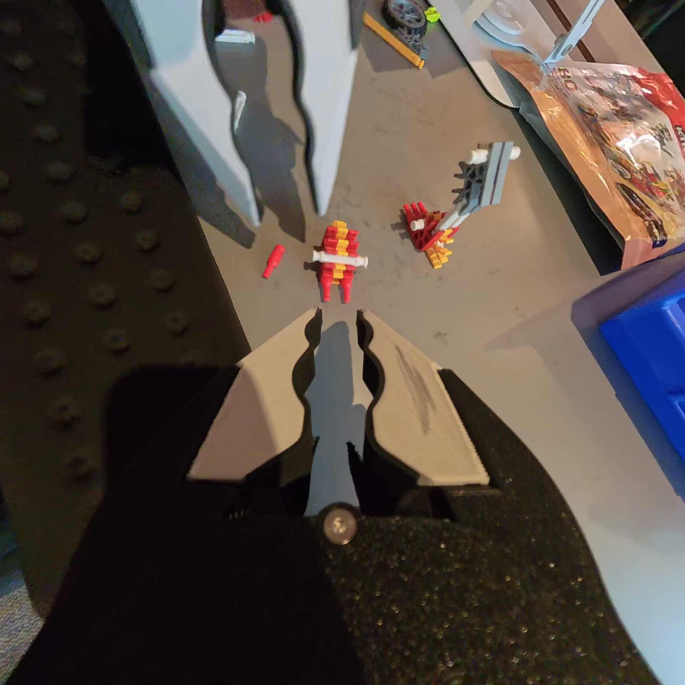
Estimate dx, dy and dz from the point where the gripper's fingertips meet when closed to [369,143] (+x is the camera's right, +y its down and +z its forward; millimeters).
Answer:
(20, -138, 68)

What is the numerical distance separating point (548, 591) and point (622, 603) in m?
0.226

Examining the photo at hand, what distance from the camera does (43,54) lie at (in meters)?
0.145

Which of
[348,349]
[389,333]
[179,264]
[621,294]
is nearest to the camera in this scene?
[389,333]

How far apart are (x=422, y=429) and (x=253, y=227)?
15.6 centimetres

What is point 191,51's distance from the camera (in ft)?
0.327

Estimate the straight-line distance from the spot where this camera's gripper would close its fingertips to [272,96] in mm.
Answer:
178

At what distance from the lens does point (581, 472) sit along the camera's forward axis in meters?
0.193

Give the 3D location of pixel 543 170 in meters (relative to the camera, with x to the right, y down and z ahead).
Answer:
(0.191, -0.163, 0.272)

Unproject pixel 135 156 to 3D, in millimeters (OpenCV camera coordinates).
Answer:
(-105, -94, 145)

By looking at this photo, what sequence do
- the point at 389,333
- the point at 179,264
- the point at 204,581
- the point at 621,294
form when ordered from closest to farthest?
the point at 204,581, the point at 389,333, the point at 179,264, the point at 621,294

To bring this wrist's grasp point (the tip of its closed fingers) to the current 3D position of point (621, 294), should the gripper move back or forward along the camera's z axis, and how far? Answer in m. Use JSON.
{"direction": "forward", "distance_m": 0.102}

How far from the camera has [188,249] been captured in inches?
5.58

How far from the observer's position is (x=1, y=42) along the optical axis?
0.463 feet

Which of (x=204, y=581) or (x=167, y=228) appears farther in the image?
(x=167, y=228)

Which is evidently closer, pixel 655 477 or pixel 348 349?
pixel 348 349

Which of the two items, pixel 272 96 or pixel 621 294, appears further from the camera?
pixel 621 294

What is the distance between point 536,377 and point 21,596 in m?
1.092

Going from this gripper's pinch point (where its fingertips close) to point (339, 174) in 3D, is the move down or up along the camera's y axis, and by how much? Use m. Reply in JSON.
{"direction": "up", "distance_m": 0.104}

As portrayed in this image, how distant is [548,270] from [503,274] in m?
0.048

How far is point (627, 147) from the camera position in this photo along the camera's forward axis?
1.027 ft

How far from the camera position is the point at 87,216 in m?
0.132

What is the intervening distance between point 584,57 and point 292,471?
1.892 ft

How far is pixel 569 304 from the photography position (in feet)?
0.765

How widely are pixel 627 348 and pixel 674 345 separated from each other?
3.1 cm

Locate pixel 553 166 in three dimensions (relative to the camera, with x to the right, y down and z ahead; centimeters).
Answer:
(20.4, -17.0, 27.8)

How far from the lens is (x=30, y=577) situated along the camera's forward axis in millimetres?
99
